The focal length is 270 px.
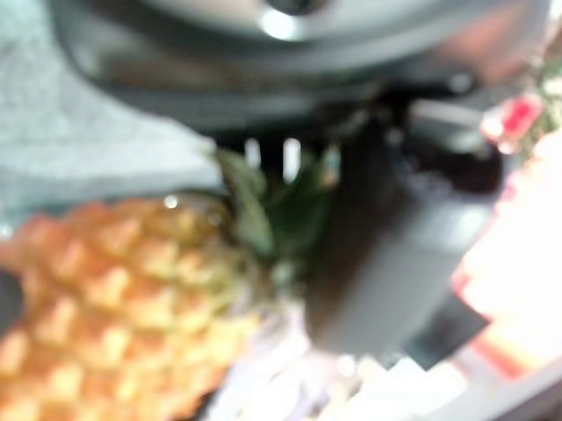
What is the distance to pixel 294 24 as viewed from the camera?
3.9cm

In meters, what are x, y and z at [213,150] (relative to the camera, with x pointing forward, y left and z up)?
(0.089, 0.027, 0.023)

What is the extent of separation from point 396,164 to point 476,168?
0.015 meters

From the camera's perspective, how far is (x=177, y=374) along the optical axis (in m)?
0.091

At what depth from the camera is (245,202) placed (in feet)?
0.323

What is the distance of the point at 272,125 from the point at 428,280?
0.049 m

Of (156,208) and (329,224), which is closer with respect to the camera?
(329,224)

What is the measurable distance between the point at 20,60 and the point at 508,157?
20.25 inches

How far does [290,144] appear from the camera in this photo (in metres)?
0.079

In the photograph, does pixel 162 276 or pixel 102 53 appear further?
pixel 162 276

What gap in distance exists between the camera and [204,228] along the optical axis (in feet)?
0.332

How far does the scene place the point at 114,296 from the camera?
8.3 centimetres

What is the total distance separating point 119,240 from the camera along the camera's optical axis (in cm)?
9.2

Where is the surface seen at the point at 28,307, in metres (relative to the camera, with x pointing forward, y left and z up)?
(0.077, 0.077, -0.025)

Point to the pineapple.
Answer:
(113, 297)

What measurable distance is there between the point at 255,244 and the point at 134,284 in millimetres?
41

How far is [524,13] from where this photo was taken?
0.106ft

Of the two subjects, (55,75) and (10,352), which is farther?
(55,75)
